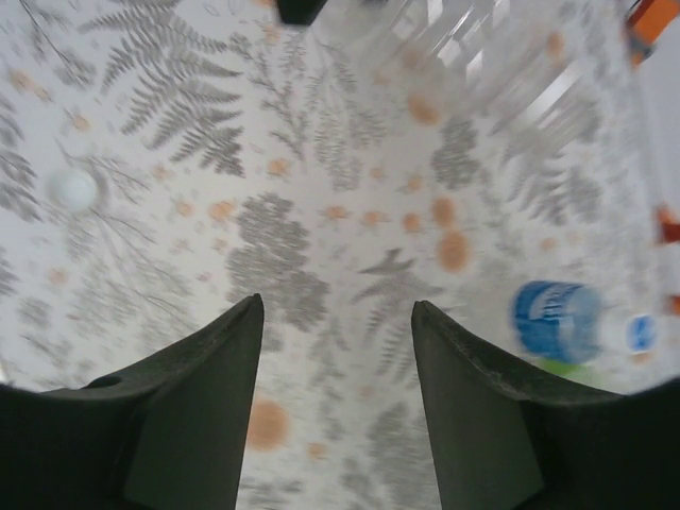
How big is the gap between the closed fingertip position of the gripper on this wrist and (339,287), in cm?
21.9

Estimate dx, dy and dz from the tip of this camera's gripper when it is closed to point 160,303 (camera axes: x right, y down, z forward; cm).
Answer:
(-13.3, 1.8, 16.0)

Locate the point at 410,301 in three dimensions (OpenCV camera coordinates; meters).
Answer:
(0.065, 0.045, 0.398)

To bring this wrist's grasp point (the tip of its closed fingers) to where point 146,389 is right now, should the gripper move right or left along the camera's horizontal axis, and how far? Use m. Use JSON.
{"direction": "left", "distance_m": 0.030}

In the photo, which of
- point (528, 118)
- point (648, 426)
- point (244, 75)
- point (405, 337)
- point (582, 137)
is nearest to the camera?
point (648, 426)

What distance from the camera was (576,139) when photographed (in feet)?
1.60

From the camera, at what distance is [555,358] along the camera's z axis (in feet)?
1.08

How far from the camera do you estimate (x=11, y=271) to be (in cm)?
27.3

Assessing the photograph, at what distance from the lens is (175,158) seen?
31.3 cm

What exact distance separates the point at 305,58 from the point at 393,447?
35.9cm

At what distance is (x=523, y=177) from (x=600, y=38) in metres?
0.22

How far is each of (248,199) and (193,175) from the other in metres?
0.04

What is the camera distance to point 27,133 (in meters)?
0.28

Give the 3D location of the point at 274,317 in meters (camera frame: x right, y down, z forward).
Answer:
(-0.056, 0.053, 0.345)

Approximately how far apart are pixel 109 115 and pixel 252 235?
0.433 ft

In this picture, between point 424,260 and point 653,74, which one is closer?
point 424,260

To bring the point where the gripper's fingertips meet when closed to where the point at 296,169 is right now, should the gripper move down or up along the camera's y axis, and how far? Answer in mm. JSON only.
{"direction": "up", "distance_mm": 90}

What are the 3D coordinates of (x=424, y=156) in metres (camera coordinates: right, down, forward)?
(0.079, -0.093, 0.402)

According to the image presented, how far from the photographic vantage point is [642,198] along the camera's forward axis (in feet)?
1.77

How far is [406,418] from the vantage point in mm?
397

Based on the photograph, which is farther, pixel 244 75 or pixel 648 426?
pixel 244 75

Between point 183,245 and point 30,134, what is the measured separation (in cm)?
12.2

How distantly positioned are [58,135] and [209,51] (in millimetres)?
125

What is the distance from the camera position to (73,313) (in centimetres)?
28.7

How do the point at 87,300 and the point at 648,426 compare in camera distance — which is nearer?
the point at 648,426

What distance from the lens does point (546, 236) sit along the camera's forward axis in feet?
1.54

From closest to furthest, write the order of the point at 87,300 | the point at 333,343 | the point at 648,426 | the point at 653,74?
1. the point at 648,426
2. the point at 87,300
3. the point at 333,343
4. the point at 653,74
